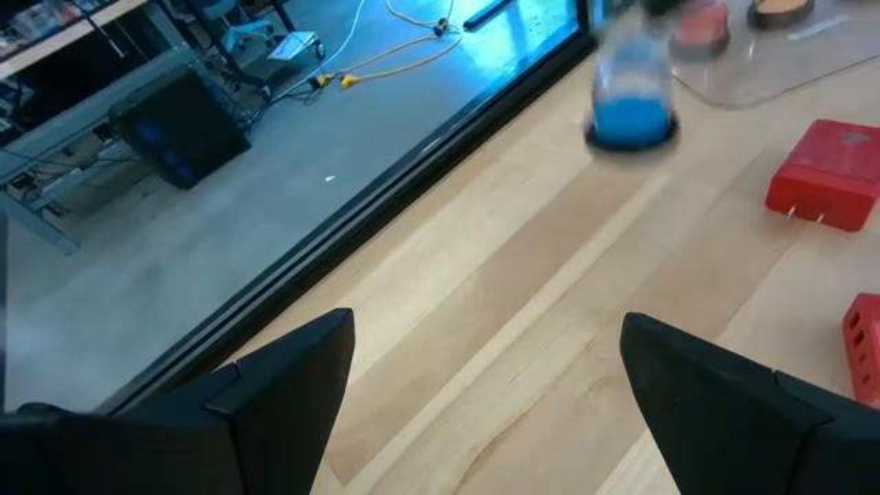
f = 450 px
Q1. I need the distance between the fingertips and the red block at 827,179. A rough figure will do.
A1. 24cm

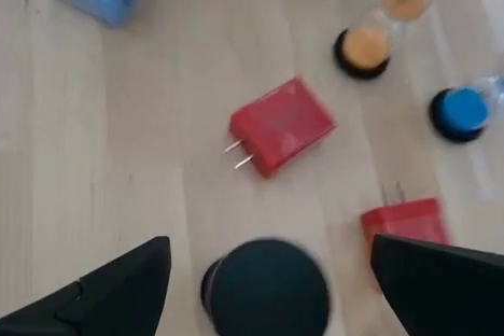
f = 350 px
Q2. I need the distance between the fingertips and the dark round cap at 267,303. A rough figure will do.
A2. 3cm

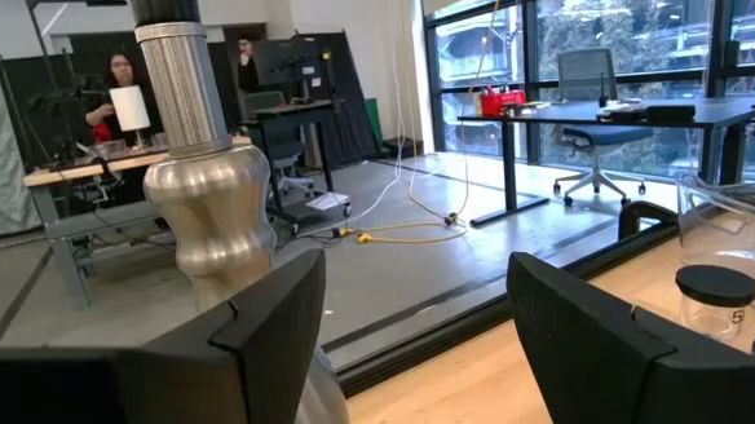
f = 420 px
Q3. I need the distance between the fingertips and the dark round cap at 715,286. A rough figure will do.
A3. 29cm

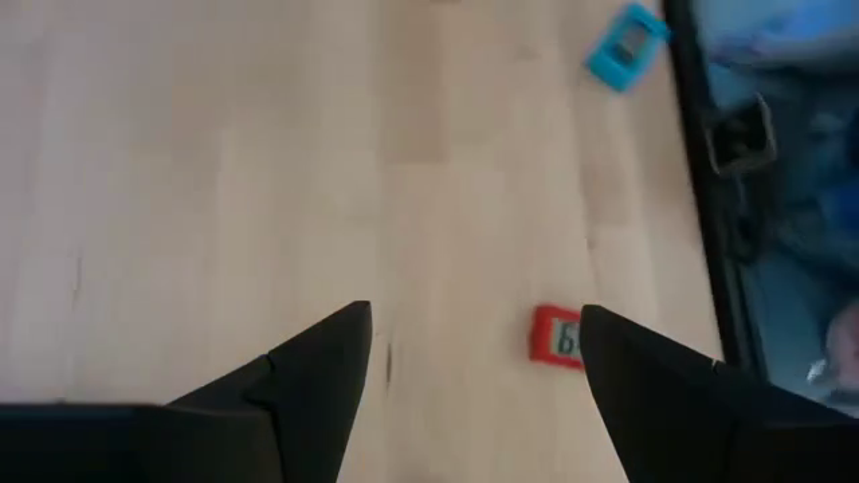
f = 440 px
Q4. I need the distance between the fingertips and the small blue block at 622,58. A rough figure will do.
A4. 29cm

